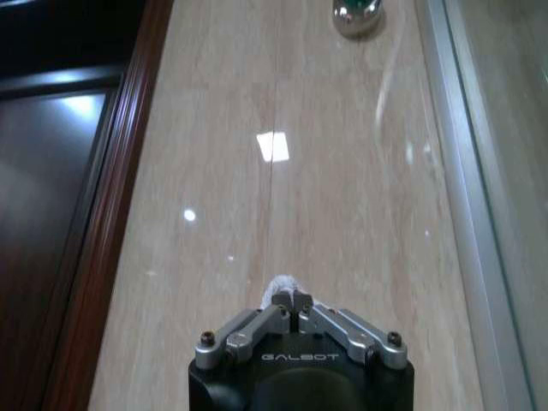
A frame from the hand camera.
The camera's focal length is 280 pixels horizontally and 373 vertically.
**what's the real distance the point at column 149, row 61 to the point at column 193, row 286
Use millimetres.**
342 millimetres.

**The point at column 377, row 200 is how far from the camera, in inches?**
14.3 inches.

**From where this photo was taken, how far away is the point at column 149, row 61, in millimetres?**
518 millimetres.

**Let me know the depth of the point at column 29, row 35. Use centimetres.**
74.2 centimetres.

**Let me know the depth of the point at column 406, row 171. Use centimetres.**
36.5 centimetres.

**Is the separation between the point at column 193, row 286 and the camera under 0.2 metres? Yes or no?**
No.

